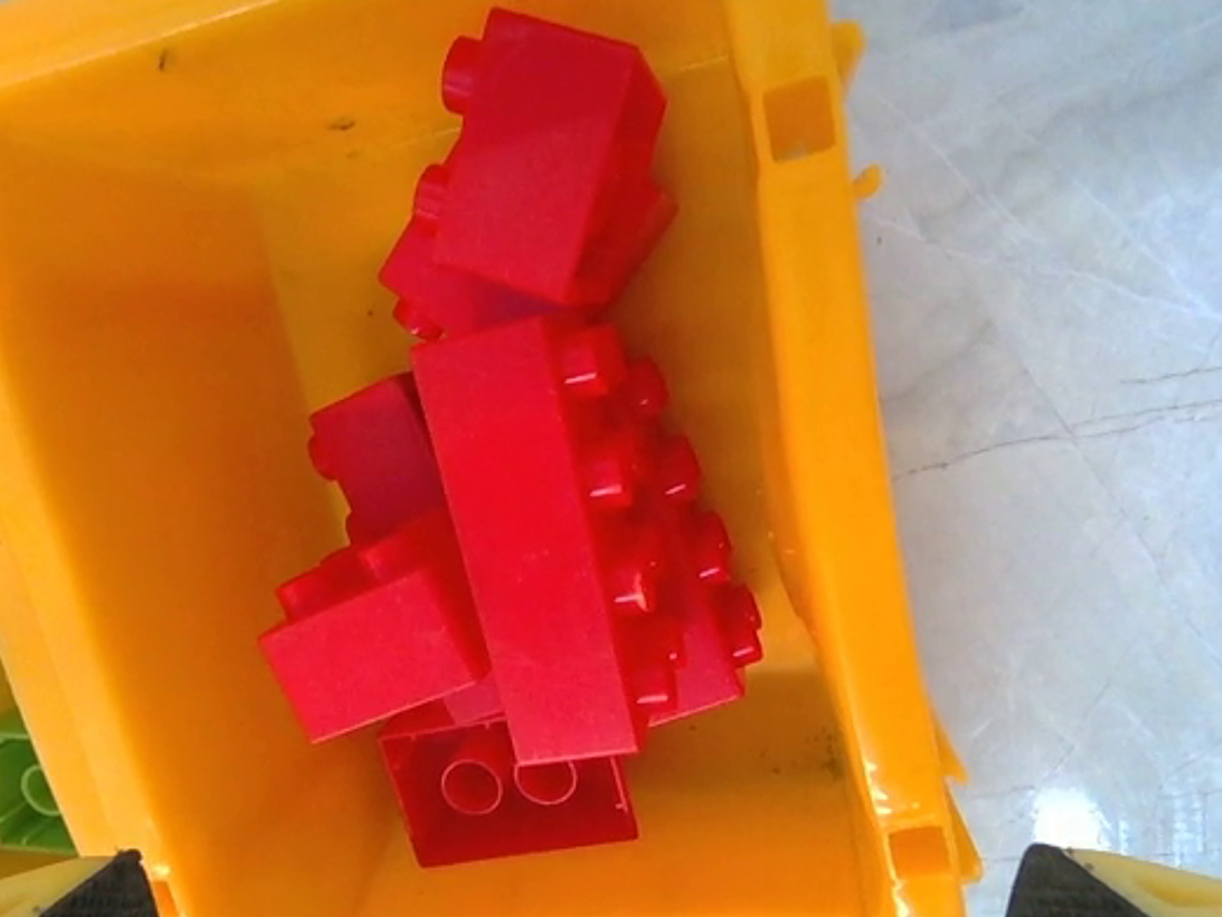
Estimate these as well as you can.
**Is the red lego @ x=379, y=638 narrow enough to grasp if the fingers open to 0.06 metres? Answer yes or no.**
Yes

**Compared with the lime green lego brick @ x=19, y=798, is the red lego @ x=379, y=638 farther from the camera or closer to it?**
closer

**The red lego @ x=379, y=638 is fixed in place; which horizontal direction should the lime green lego brick @ x=19, y=798 be shifted to reach it?**
right

**In this photo, which way must the red lego @ x=379, y=638 travel vertically to reach the lime green lego brick @ x=19, y=798: up or down?**
down

